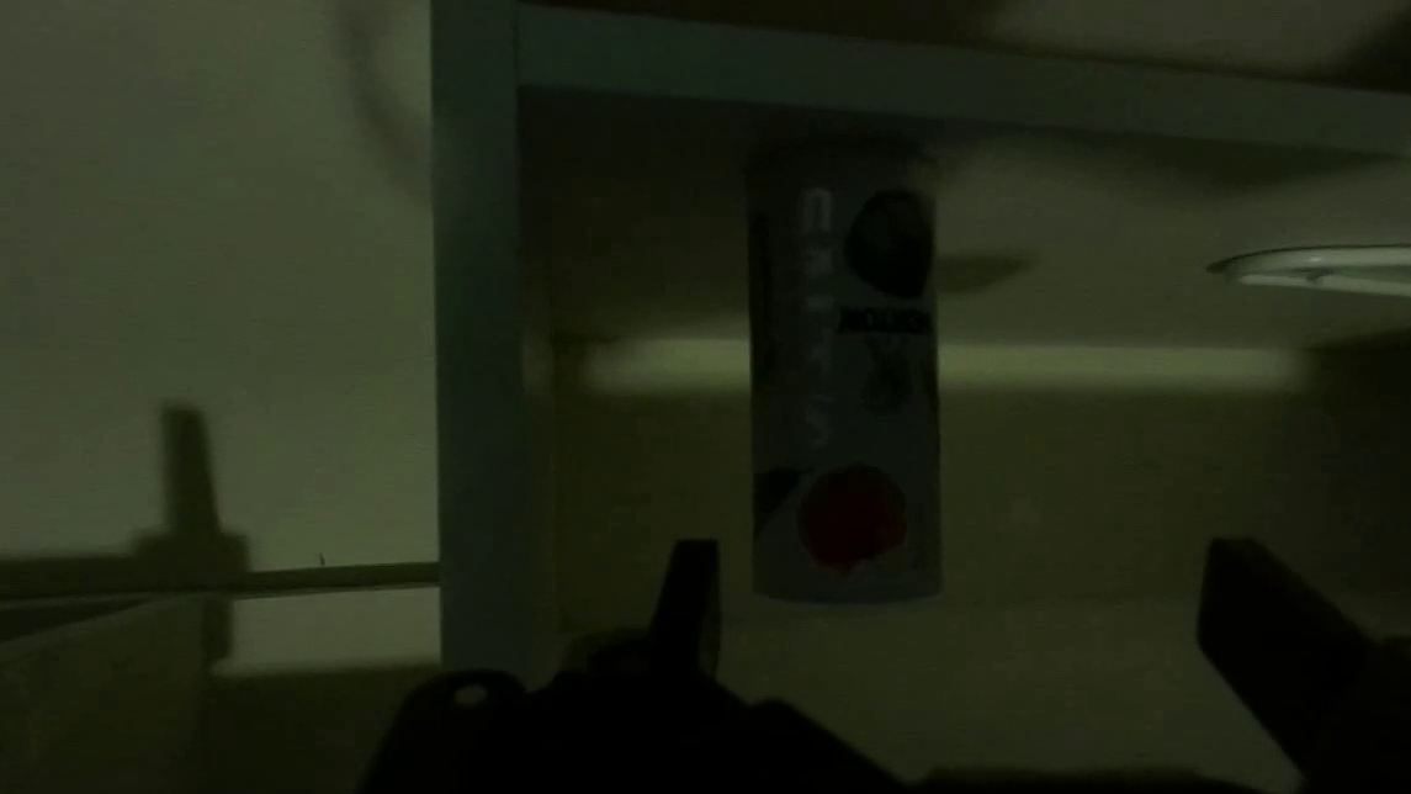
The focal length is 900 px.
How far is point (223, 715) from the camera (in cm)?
46.9
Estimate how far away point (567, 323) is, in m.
0.452
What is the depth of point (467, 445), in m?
0.145
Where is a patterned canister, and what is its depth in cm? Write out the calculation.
Pixel: (844, 371)
Edge pixels: (840, 143), (848, 601)
Size in pixels = sqrt((848 - 840)^2 + (601 - 143)^2) = 458 px
Physical size: about 8.9 cm
Distance from the camera = focal length * physical size / size in pixels = 900 * 8.9 / 458 = 17.5 cm
